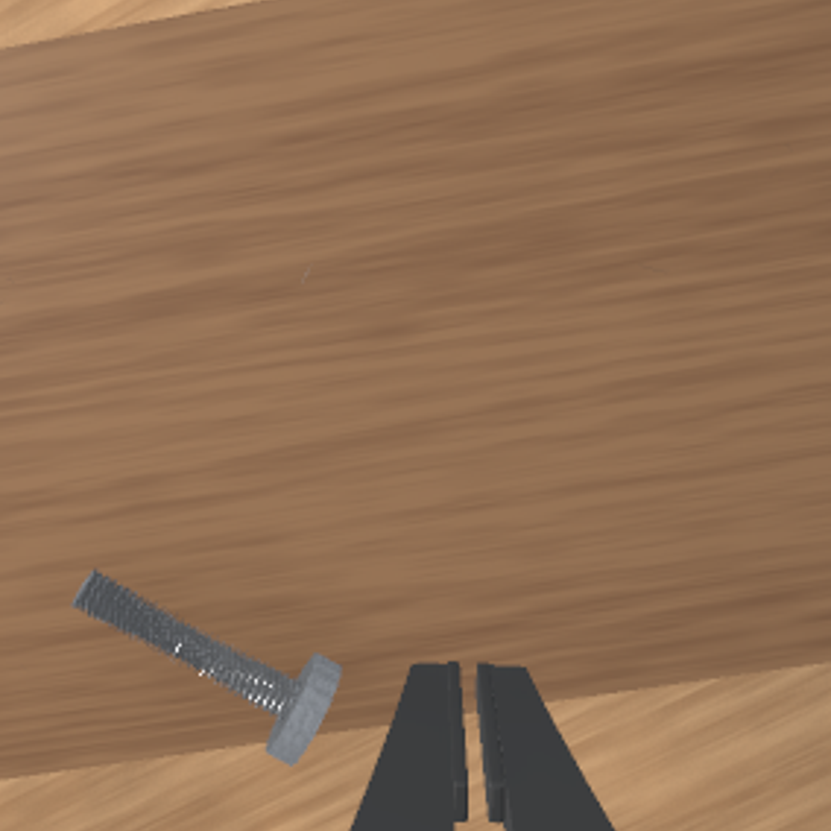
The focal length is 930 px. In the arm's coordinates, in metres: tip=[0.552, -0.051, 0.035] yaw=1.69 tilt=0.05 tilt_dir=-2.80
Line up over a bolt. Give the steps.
Bolt: at (215, 659)
Spot straight below the gripper: (455, 516)
Offset right in the image ≈ -0.066 m
Offset up in the image ≈ -0.036 m
Image right, in the arm's axes = (cos(yaw), sin(yaw)) = (cos(1.69), sin(1.69)) = (-0.119, 0.993)
Image up, in the arm's axes = (-sin(yaw), cos(yaw)) = (-0.993, -0.119)
Move = offset right × image right + offset up × image up = -0.066 × (-0.119, 0.993) + (-0.036) × (-0.993, -0.119) = (0.044, -0.061) m
Target = tip + move = (0.552, -0.051) + (0.044, -0.061) = (0.596, -0.112) m
Distance to move = √(0.044² + (-0.061)²) = 0.075 m
Lined up already (within 0.02 m)? 0.075 ≥ 0.02, so no
